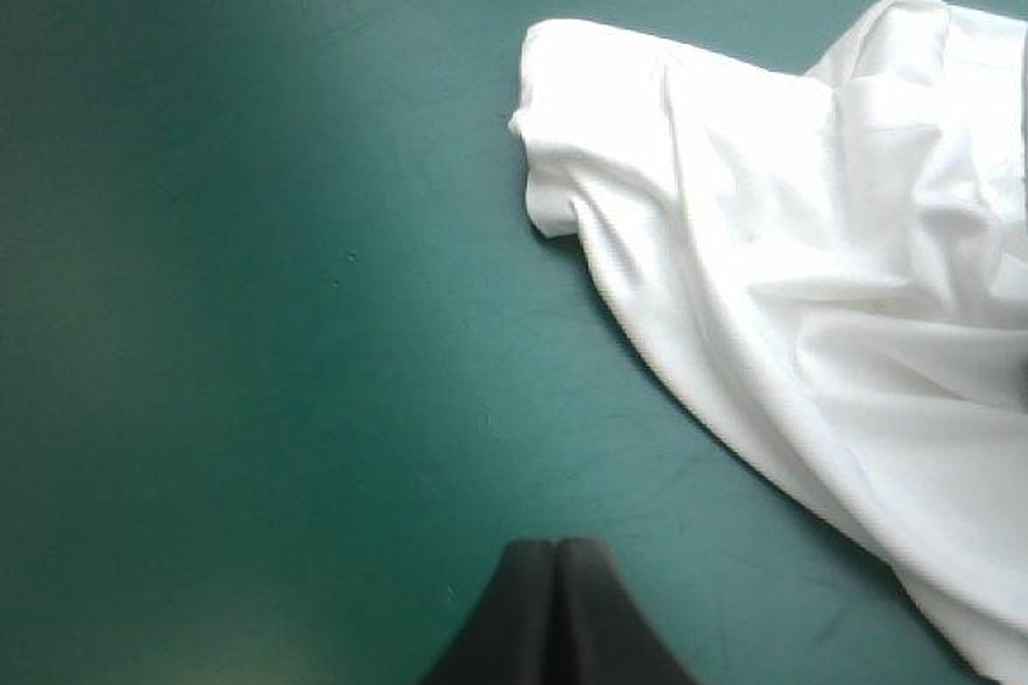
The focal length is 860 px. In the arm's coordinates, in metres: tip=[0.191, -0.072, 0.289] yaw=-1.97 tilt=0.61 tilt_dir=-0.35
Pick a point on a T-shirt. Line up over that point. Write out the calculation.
T-shirt: at (839, 347)
Spot straight below the gripper: (581, 593)
Offset right in the picture ≈ 0.105 m
Offset up in the picture ≈ 0.092 m
Picture right, in the arm's axes = (cos(yaw), sin(yaw)) = (cos(-1.97), sin(-1.97)) = (-0.389, -0.921)
Picture up, in the arm's axes = (-sin(yaw), cos(yaw)) = (0.921, -0.389)
Move = offset right × picture right + offset up × picture up = 0.105 × (-0.389, -0.921) + 0.092 × (0.921, -0.389) = (0.044, -0.132) m
Target = tip + move = (0.191, -0.072) + (0.044, -0.132) = (0.235, -0.204) m
Distance to move = √(0.044² + (-0.132)²) = 0.139 m
Lined up already (within 0.02 m)? 0.139 ≥ 0.02, so no
